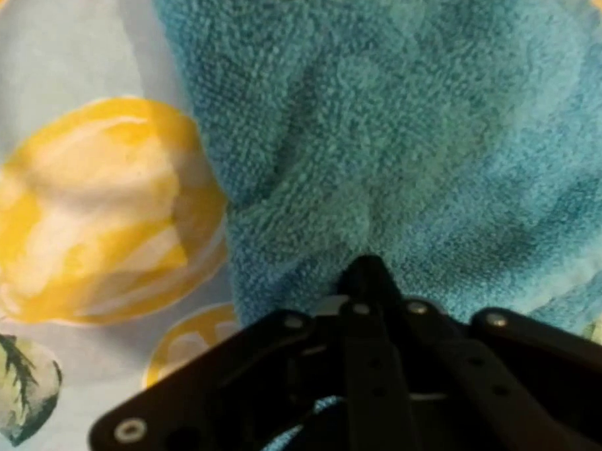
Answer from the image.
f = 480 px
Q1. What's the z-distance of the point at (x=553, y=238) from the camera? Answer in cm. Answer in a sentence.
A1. The point at (x=553, y=238) appears at a camera distance of 19.4 cm.

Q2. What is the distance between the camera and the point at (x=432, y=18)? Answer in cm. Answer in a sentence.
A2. The point at (x=432, y=18) has a depth from the camera of 15.0 cm.

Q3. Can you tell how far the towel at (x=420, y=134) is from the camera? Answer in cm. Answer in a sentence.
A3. The camera is separated from the towel at (x=420, y=134) by 15.9 cm.

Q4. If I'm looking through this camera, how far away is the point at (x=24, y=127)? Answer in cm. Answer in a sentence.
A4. The distance from the camera to the point at (x=24, y=127) comes out to 12.8 cm.

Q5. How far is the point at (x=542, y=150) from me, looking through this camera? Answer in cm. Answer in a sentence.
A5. Seen from the camera, the point at (x=542, y=150) lies at a depth of 18.2 cm.

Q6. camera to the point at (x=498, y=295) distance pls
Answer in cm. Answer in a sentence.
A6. The camera sees the point at (x=498, y=295) at a depth of 19.1 cm.

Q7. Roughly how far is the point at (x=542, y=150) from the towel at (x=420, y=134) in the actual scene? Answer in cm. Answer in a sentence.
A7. The Euclidean distance from the point at (x=542, y=150) to the towel at (x=420, y=134) measures 5.5 cm.

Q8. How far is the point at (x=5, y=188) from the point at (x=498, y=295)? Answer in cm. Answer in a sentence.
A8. The distance from the point at (x=5, y=188) to the point at (x=498, y=295) is 17.4 cm.

